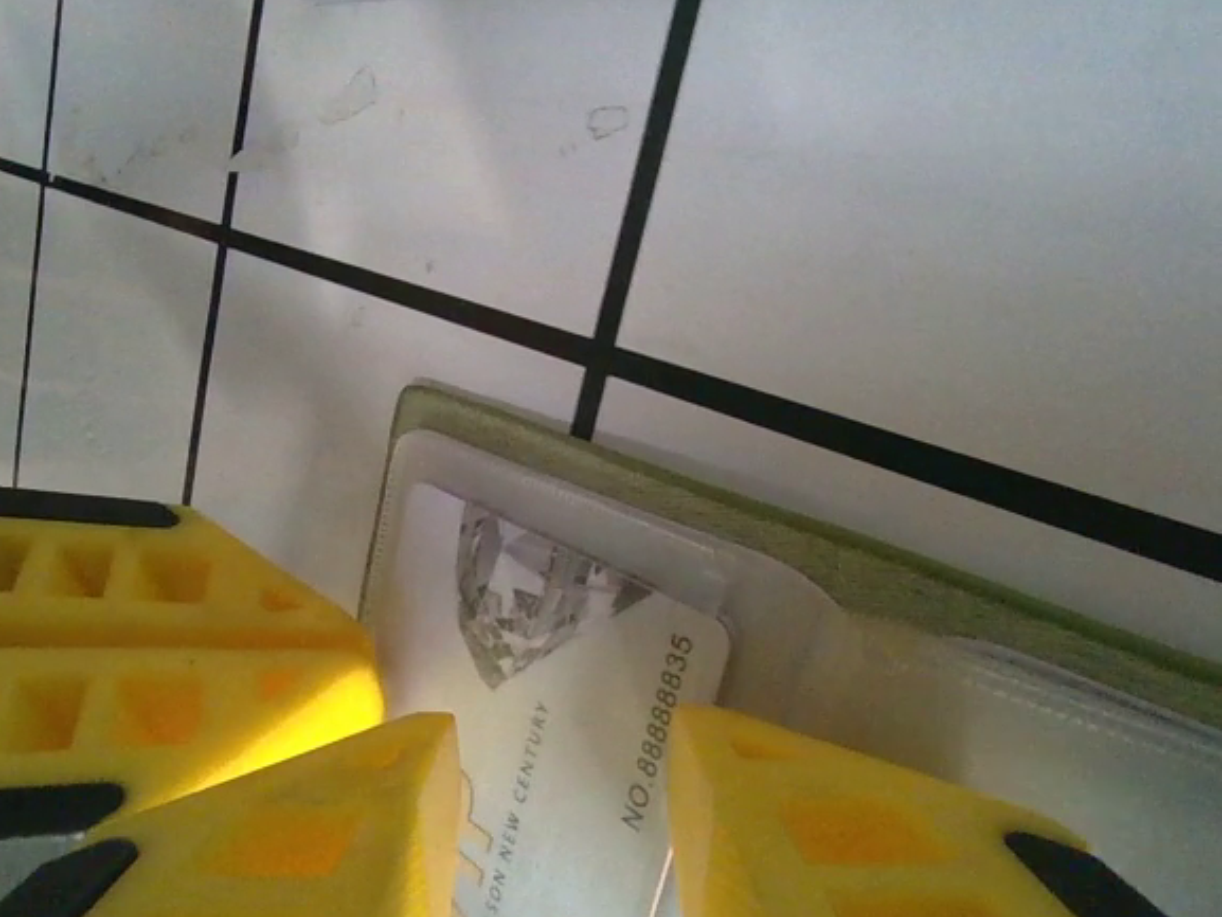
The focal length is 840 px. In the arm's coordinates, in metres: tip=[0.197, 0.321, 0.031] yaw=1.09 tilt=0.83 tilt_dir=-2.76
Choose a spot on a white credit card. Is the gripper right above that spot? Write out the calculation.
White credit card: pixel (560, 663)
Where the gripper would land: (614, 732)
Error right in the picture: about -0.009 m
Error up in the picture: about 0.008 m
Picture right, in the arm's axes = (cos(yaw), sin(yaw)) = (cos(1.09), sin(1.09)) = (0.462, 0.887)
Picture up, in the arm's axes = (-sin(yaw), cos(yaw)) = (-0.887, 0.462)
Move = error right * picture right + error up * picture up = -0.009 * (0.462, 0.887) + 0.008 * (-0.887, 0.462) = (-0.011, -0.004) m
Goal = tip + move = (0.197, 0.321) + (-0.011, -0.004) = (0.186, 0.317) m
Distance to move = sqrt((-0.011)^2 + (-0.004)^2) = 0.012 m
Lined up (within 0.02 m)? 0.012 < 0.02, so yes
